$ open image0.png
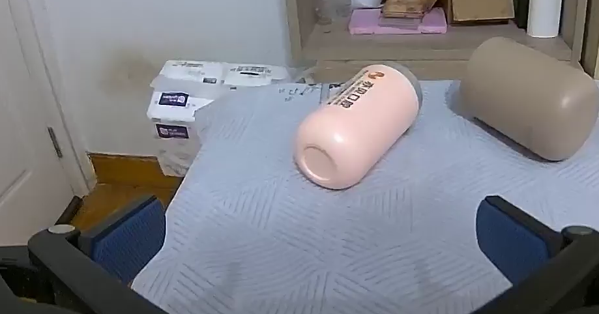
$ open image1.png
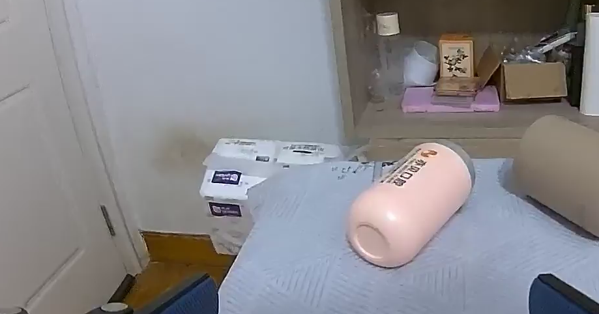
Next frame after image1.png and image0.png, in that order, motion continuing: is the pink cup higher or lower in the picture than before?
Higher

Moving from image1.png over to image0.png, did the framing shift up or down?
Down

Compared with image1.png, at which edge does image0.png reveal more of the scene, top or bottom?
Bottom

